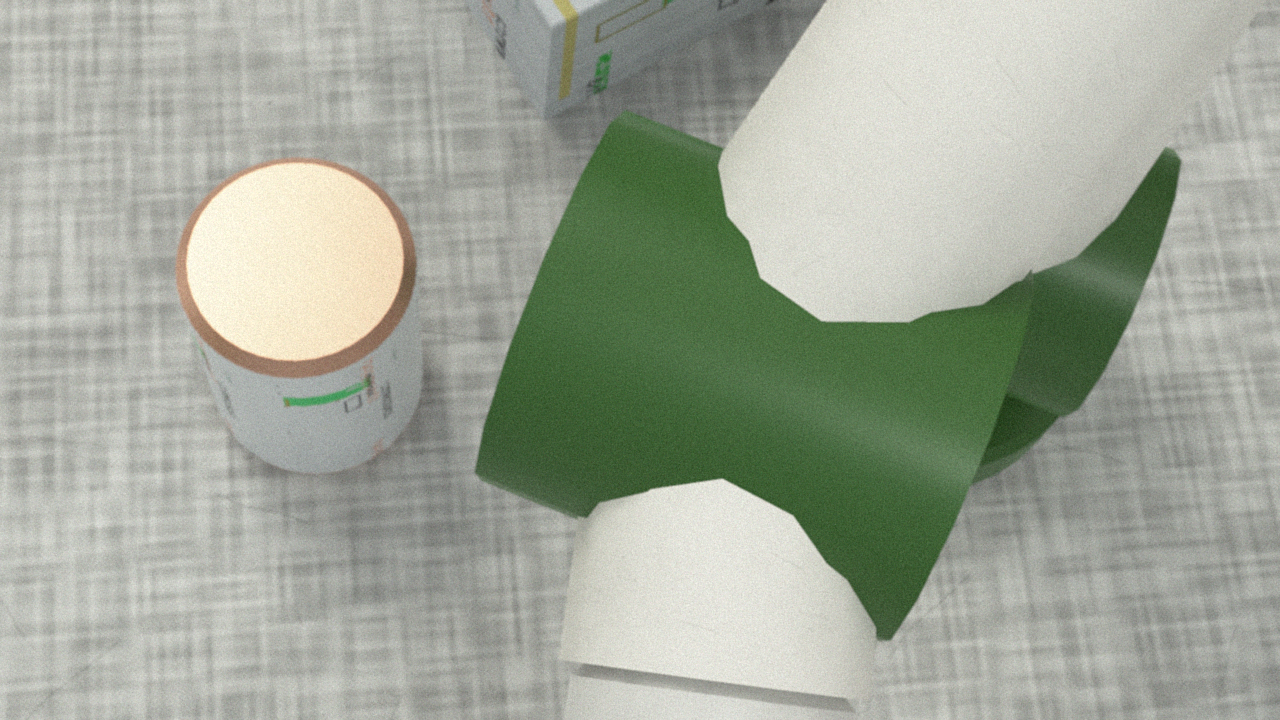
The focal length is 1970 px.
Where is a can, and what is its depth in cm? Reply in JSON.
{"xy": [305, 312], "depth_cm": 60.3}
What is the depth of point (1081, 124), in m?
0.40
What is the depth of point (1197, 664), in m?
0.70
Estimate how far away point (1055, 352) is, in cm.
60.4
